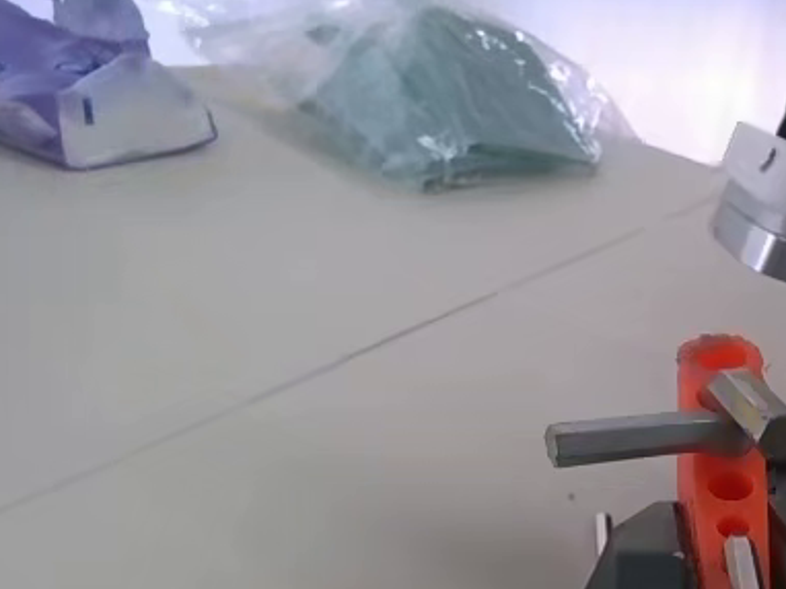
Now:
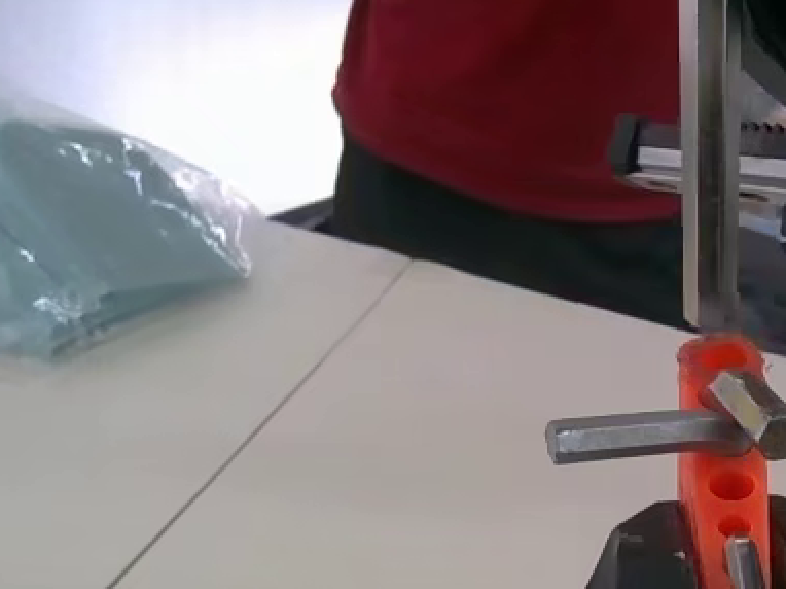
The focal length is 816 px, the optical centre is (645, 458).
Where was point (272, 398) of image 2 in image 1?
[588, 246]
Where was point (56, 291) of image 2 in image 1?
[436, 133]
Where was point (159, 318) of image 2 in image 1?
[513, 182]
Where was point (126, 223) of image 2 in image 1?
[503, 94]
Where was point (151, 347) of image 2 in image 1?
[500, 197]
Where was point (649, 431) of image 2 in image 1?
moved
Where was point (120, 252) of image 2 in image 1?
[493, 116]
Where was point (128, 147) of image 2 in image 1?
[519, 39]
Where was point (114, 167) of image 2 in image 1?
[505, 54]
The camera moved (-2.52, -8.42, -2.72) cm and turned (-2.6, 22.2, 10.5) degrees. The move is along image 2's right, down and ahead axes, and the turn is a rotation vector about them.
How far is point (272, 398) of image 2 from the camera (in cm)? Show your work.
Same point in image 1: (588, 246)
Lens distortion: small
Without the rotation = (588, 246) rotated by (2.6, -22.2, -10.5) degrees = (193, 225)
Parallax in y = 225 - 398 = -173 px
Pixels from centre = 225 - 458 = -233 px
Depth = (focal length × move down - pixels from centre × move ahead) / parallax = (816 × (-8.42) - (-233) × (-2.72)) / (-173) = (-6870.72 - 633.76) / (-173) = -7504.48 / (-173) = 43.4 cm
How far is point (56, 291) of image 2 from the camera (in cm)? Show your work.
Same point in image 1: (436, 133)
Lens distortion: too large to triangulate
Estimated depth ≈ 40.8 cm
